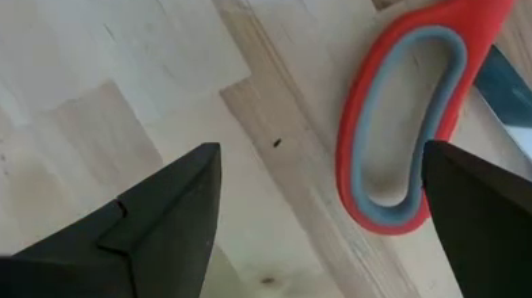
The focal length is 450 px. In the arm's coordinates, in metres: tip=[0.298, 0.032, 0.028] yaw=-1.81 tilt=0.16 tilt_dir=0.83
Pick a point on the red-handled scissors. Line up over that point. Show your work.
Red-handled scissors: pixel (429, 107)
Spot straight below the gripper: (336, 126)
Offset right in the image ≈ 0.028 m
Offset up in the image ≈ 0.007 m
Image right, in the arm's axes = (cos(yaw), sin(yaw)) = (cos(-1.81), sin(-1.81)) = (-0.237, -0.972)
Image up, in the arm's axes = (-sin(yaw), cos(yaw)) = (0.972, -0.237)
Move = offset right · image right + offset up · image up = 0.028 · (-0.237, -0.972) + 0.007 · (0.972, -0.237) = (0.000, -0.029) m
Goal = tip + move = (0.298, 0.032) + (0.000, -0.029) = (0.298, 0.003) m
Distance to move = √(0.000² + (-0.029)²) = 0.029 m
Lined up to begin with (within 0.02 m)? 0.029 ≥ 0.02, so no
